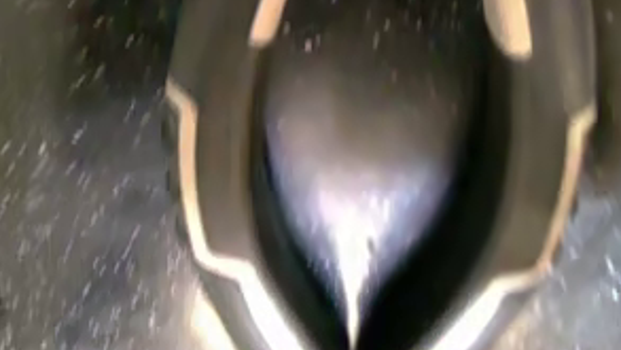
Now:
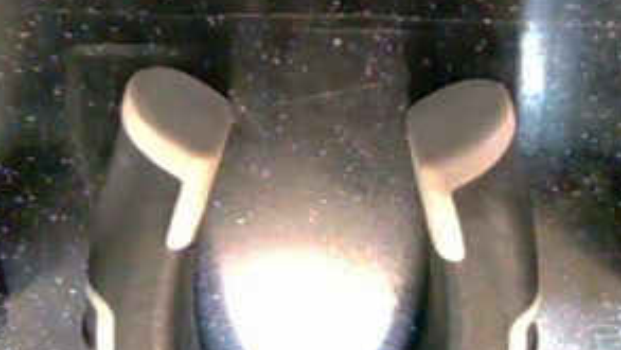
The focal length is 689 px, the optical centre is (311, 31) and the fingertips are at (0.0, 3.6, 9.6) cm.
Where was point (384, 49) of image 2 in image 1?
out of view
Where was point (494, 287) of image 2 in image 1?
[557, 83]
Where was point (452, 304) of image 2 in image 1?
[514, 103]
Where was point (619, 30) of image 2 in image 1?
out of view
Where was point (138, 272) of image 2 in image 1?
[222, 68]
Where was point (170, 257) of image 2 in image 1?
[252, 54]
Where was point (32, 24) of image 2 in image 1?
out of view
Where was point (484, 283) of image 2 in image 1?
[547, 78]
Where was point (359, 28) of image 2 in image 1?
out of view
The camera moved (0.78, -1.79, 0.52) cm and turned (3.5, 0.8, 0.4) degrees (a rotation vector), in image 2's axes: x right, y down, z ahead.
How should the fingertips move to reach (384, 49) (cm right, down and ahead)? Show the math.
Same point in image 1: out of view, so can't triangulate
Depth ≈ 8.5 cm
Right of the camera = (x − centre x) × depth / focal length = (384 − 311) × 8.5 / 689 = 0.9 cm
Down from the camera = (y − centre y) × depth / focal length = (49 − 31) × 8.5 / 689 = 0.2 cm
Offset = (right, down, depth) − fingertips = (0.9, 0.2, 8.5) − (0.0, 3.6, 9.6) = (0.9, -3.4, -1.1) cm
Between the fingers? no
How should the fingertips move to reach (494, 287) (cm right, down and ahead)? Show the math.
Same point in image 1: (557, 83)
Lens distortion: small
Without the rotation = (557, 83) rotated by (-3.5, -0.8, -0.4) degrees = (548, 124)
Shift in y = 124 − 287 = -163 px
Pixels from centre = 124 − 31 = 93 px
Depth = (focal length × move down − pixels from centre × move ahead) / shift = (689 × (-1.79) − 93 × 0.52) / (-163) = (-1233.31 − 48.36) / (-163) = -1281.67 / (-163) = 7.9 cm
Right of the camera = (x − centre x) × depth / focal length = (494 − 311) × 7.9 / 689 = 2.1 cm
Down from the camera = (y − centre y) × depth / focal length = (287 − 31) × 7.9 / 689 = 2.9 cm
Offset = (right, down, depth) − fingertips = (2.1, 2.9, 7.9) − (0.0, 3.6, 9.6) = (2.1, -0.7, -1.7) cm
Between the fingers? maybe
